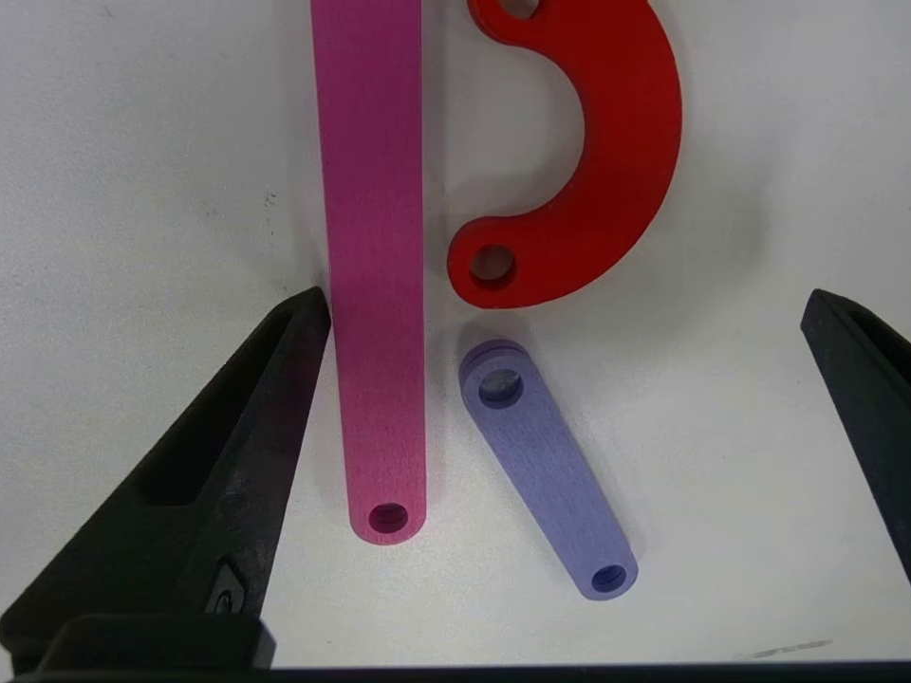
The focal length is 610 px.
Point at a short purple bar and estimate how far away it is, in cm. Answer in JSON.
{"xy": [549, 475], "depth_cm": 15.2}
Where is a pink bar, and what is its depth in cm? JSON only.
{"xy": [370, 285], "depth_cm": 11.9}
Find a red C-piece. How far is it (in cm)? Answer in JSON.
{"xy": [606, 171], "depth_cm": 12.4}
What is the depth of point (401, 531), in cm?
14.5
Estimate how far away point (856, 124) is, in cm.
13.7
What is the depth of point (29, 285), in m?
0.114
